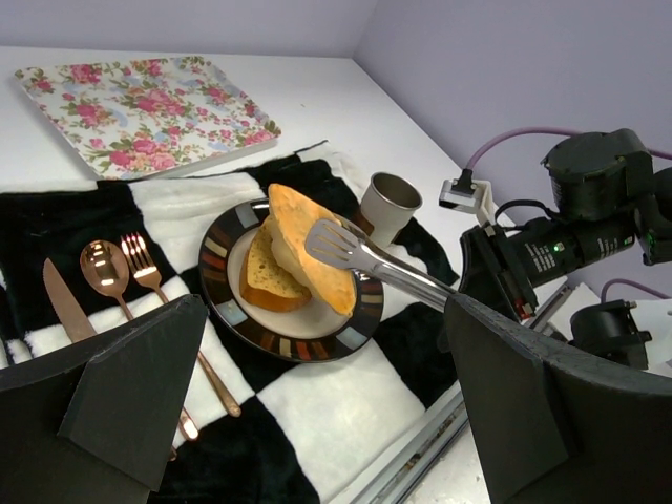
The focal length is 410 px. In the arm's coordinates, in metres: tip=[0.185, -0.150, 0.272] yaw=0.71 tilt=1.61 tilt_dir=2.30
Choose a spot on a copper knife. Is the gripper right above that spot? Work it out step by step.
Copper knife: pixel (68, 310)
Going straight down, the gripper lands at: (200, 473)
Offset right in the picture ~ -0.138 m
Offset up in the picture ~ 0.114 m
Picture right, in the arm's axes = (cos(yaw), sin(yaw)) = (cos(0.71), sin(0.71)) = (0.758, 0.652)
Picture up, in the arm's axes = (-sin(yaw), cos(yaw)) = (-0.652, 0.758)
Move = offset right * picture right + offset up * picture up = -0.138 * (0.758, 0.652) + 0.114 * (-0.652, 0.758) = (-0.179, -0.004) m
New position = tip + move = (0.185, -0.150) + (-0.179, -0.004) = (0.006, -0.154) m
Distance to move = sqrt((-0.179)**2 + (-0.004)**2) = 0.179 m
Lined up (within 0.02 m)? 0.179 >= 0.02, so no
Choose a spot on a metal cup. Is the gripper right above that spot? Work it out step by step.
Metal cup: pixel (391, 202)
Going straight down, the gripper lands at: (200, 473)
Offset right in the picture ~ 0.159 m
Offset up in the picture ~ 0.314 m
Picture right, in the arm's axes = (cos(yaw), sin(yaw)) = (cos(0.71), sin(0.71)) = (0.758, 0.652)
Picture up, in the arm's axes = (-sin(yaw), cos(yaw)) = (-0.652, 0.758)
Move = offset right * picture right + offset up * picture up = 0.159 * (0.758, 0.652) + 0.314 * (-0.652, 0.758) = (-0.084, 0.342) m
New position = tip + move = (0.185, -0.150) + (-0.084, 0.342) = (0.101, 0.192) m
Distance to move = sqrt((-0.084)**2 + 0.342**2) = 0.352 m
Lined up (within 0.02 m)? 0.352 >= 0.02, so no
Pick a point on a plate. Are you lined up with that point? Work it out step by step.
Plate: pixel (311, 333)
Going straight down, the gripper lands at: (200, 473)
Offset right in the picture ~ 0.087 m
Offset up in the picture ~ 0.148 m
Picture right, in the arm's axes = (cos(yaw), sin(yaw)) = (cos(0.71), sin(0.71)) = (0.758, 0.652)
Picture up, in the arm's axes = (-sin(yaw), cos(yaw)) = (-0.652, 0.758)
Move = offset right * picture right + offset up * picture up = 0.087 * (0.758, 0.652) + 0.148 * (-0.652, 0.758) = (-0.031, 0.169) m
New position = tip + move = (0.185, -0.150) + (-0.031, 0.169) = (0.154, 0.019) m
Distance to move = sqrt((-0.031)**2 + 0.169**2) = 0.172 m
Lined up (within 0.02 m)? 0.172 >= 0.02, so no
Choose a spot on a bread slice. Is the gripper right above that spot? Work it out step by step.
Bread slice: pixel (269, 288)
Going straight down, the gripper lands at: (200, 473)
Offset right in the picture ~ 0.031 m
Offset up in the picture ~ 0.177 m
Picture right, in the arm's axes = (cos(yaw), sin(yaw)) = (cos(0.71), sin(0.71)) = (0.758, 0.652)
Picture up, in the arm's axes = (-sin(yaw), cos(yaw)) = (-0.652, 0.758)
Move = offset right * picture right + offset up * picture up = 0.031 * (0.758, 0.652) + 0.177 * (-0.652, 0.758) = (-0.092, 0.154) m
New position = tip + move = (0.185, -0.150) + (-0.092, 0.154) = (0.093, 0.004) m
Distance to move = sqrt((-0.092)**2 + 0.154**2) = 0.179 m
Lined up (within 0.02 m)? 0.179 >= 0.02, so no
